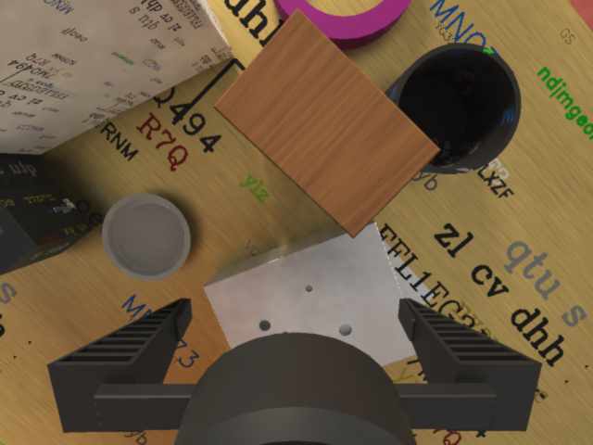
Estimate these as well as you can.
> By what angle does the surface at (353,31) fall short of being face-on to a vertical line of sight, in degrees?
0
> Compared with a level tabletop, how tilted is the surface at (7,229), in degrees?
0
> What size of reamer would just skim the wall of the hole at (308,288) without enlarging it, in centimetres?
0.5
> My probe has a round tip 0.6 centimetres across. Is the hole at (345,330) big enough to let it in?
Yes.
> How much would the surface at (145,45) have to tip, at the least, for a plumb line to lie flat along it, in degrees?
0
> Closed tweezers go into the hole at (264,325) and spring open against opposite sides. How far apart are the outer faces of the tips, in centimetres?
0.8
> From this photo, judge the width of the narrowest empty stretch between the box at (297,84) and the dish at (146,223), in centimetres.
8.0
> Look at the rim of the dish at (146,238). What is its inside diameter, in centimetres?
5.9
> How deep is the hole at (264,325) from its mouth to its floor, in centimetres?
0.9
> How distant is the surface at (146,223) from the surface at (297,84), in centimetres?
19.3
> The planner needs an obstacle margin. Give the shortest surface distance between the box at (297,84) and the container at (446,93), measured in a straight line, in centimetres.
0.4
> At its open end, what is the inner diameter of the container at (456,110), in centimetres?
6.6
